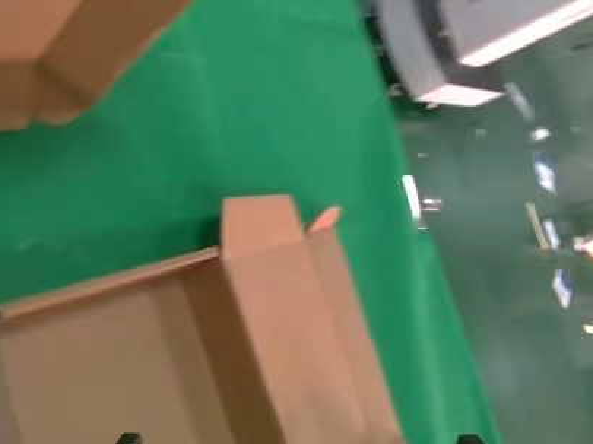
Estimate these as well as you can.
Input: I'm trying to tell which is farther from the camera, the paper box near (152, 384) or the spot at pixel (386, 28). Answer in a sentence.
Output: Seen from the camera, of the paper box near (152, 384) and the spot at pixel (386, 28) the further one is the spot at pixel (386, 28).
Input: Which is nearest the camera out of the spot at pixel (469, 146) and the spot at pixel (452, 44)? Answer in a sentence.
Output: Looking at the spot at pixel (469, 146) and the spot at pixel (452, 44), what sits nearer the lens is the spot at pixel (452, 44).
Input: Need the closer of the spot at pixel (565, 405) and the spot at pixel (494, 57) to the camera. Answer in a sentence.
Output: Comparing how far the spot at pixel (565, 405) and the spot at pixel (494, 57) are from the camera, the nearer is the spot at pixel (494, 57).
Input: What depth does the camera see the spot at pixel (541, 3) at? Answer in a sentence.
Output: The photo places the spot at pixel (541, 3) at a depth of 2.10 m.
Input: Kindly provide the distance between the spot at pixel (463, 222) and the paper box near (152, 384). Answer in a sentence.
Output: Going straight from the spot at pixel (463, 222) to the paper box near (152, 384) covers 2.38 m.
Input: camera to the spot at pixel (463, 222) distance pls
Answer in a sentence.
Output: The estimated depth of the spot at pixel (463, 222) from the camera is 2.63 m.
